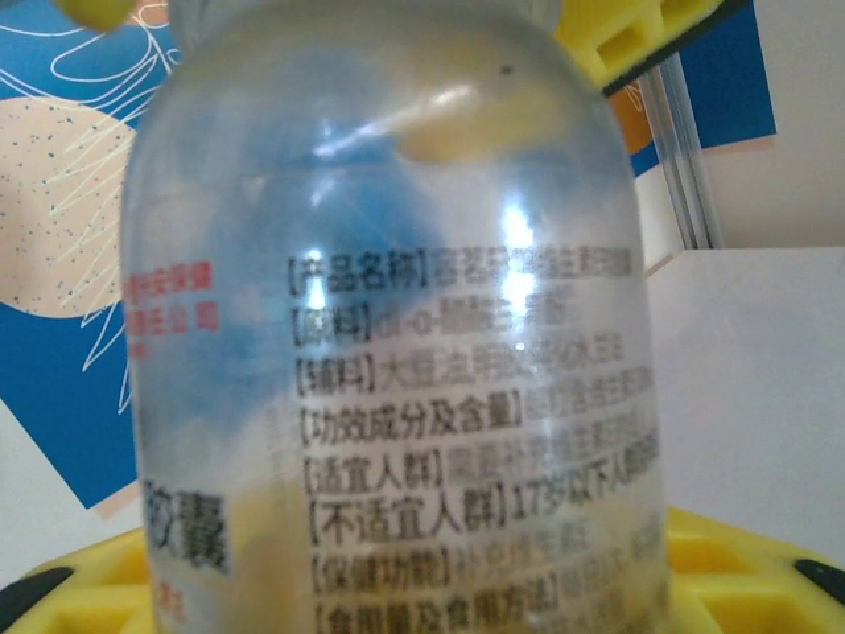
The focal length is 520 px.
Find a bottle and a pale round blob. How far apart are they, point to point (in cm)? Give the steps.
Bottle: at (386, 307), depth ≈ 5.1 cm
Pale round blob: at (62, 151), depth ≈ 41.6 cm
Offset across the image ≈ 31.7 cm
Depth offset = 41.6 - 5.1 = 36.5 cm
Total distance = sqrt(offset across the image^2 + depth offset^2) = sqrt(31.7^2 + 36.5^2) = 48.3 cm
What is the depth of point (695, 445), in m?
0.403
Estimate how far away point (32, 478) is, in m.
0.422
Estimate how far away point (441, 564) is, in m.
0.048
